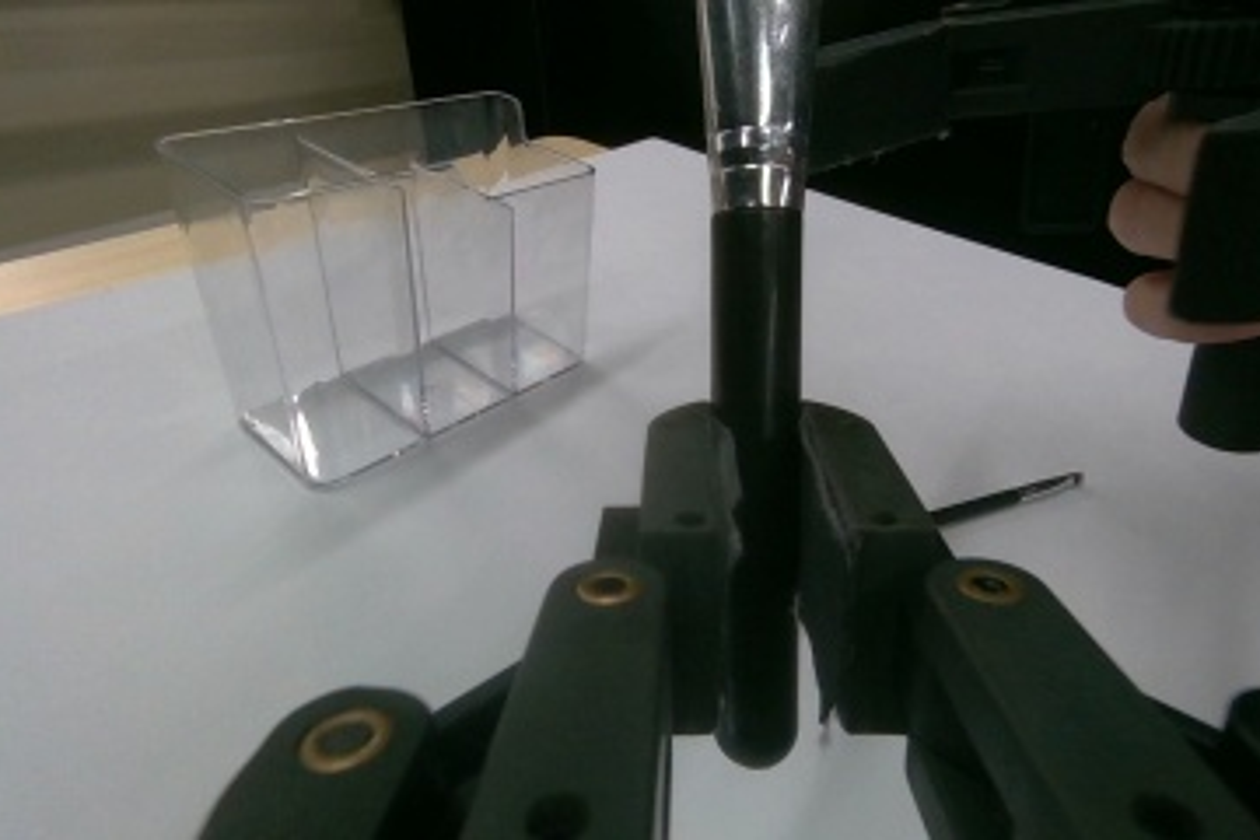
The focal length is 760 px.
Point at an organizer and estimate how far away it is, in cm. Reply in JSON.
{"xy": [386, 222], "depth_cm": 22.2}
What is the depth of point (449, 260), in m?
0.246
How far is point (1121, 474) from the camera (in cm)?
31.2
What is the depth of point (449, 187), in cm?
23.3
